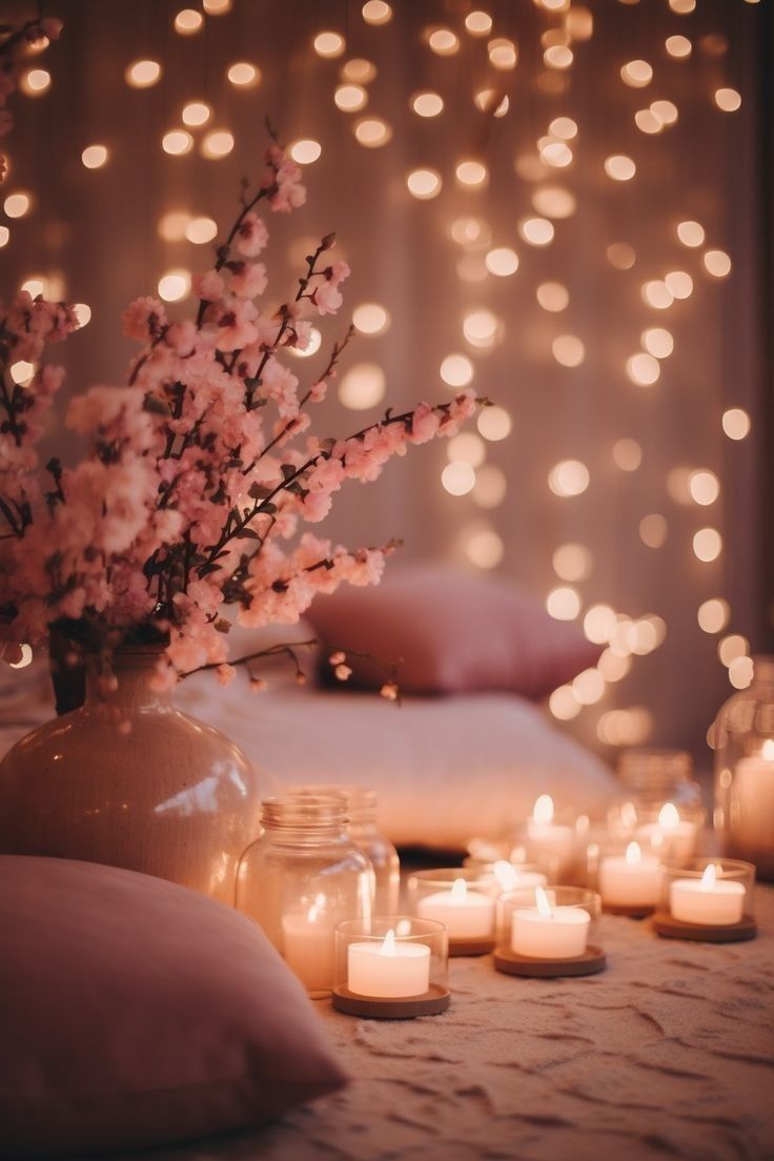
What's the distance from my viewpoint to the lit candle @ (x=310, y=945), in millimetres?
Roughly 1307 millimetres
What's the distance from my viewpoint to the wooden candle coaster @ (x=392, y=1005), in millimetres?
Roughly 1253 millimetres
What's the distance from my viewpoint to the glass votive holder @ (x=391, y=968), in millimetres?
Roughly 1262 millimetres
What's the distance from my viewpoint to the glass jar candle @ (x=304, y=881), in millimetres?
Roughly 1305 millimetres
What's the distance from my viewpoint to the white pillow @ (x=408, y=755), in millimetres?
Roughly 1760 millimetres
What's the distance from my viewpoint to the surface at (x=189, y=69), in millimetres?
Roughly 2340 millimetres
